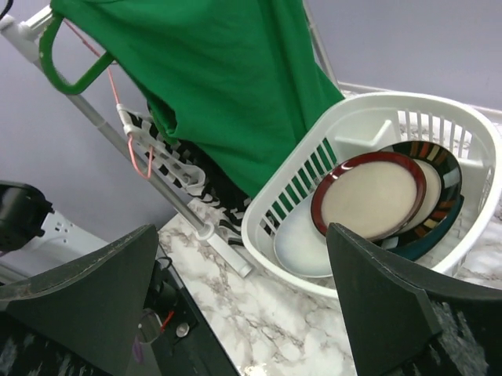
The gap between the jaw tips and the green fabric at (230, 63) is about 356 millimeters.
